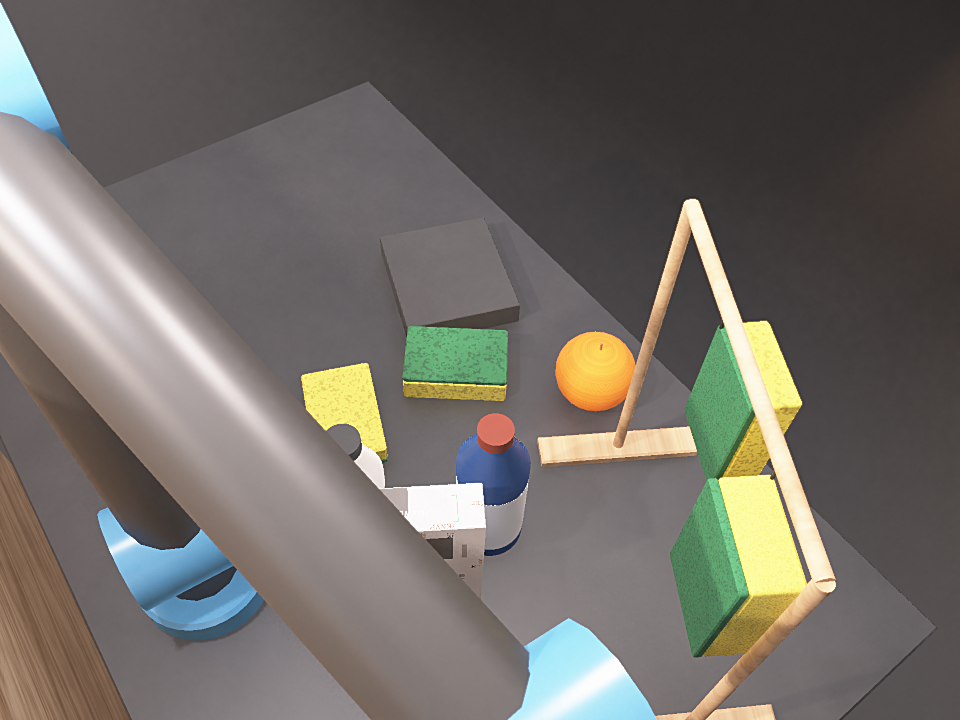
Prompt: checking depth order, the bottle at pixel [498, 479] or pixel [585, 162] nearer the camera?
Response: The bottle at pixel [498, 479].

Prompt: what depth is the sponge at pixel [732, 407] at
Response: 1.8 feet.

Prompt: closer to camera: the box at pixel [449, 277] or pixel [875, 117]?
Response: The box at pixel [449, 277].

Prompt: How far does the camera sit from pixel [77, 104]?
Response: 7.8 feet.

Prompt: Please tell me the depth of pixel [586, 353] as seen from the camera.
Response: 2.8 feet.

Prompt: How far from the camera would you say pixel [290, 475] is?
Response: 1.1 feet.

